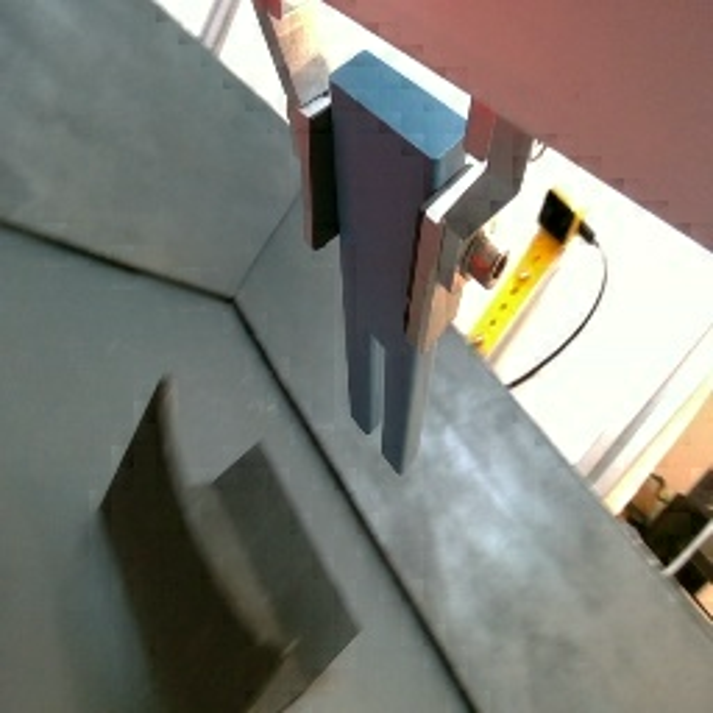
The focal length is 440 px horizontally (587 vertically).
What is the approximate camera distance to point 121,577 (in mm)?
226

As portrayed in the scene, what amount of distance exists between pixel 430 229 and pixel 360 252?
0.045 m

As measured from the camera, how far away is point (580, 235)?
0.501 meters

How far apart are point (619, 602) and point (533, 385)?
8.88 inches

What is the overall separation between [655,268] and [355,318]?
0.485 metres

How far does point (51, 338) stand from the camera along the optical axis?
298 millimetres

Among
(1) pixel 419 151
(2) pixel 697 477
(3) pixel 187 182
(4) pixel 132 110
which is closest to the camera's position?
(1) pixel 419 151

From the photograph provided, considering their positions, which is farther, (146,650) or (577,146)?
(146,650)

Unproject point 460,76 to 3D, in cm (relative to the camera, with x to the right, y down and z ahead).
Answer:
(2.0, -3.7, 7.6)

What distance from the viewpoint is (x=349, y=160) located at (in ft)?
0.426

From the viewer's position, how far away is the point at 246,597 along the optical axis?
0.262m

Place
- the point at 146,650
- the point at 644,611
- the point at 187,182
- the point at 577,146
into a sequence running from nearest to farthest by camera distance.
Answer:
the point at 577,146, the point at 146,650, the point at 644,611, the point at 187,182

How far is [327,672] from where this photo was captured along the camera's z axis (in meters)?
0.276

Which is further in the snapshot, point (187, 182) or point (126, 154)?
point (187, 182)

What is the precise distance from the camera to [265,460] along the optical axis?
31.0cm

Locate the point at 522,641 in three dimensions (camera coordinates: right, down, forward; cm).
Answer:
(14.7, 17.9, 36.4)

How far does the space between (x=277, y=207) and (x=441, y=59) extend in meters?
0.522

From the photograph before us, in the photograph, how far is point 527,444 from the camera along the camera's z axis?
0.450 m

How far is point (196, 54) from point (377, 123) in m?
0.443

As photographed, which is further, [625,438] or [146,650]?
[625,438]

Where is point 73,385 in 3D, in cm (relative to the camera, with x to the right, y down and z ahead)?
(-18.0, 1.3, 28.4)

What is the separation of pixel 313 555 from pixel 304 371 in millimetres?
213

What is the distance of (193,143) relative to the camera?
1.534 feet
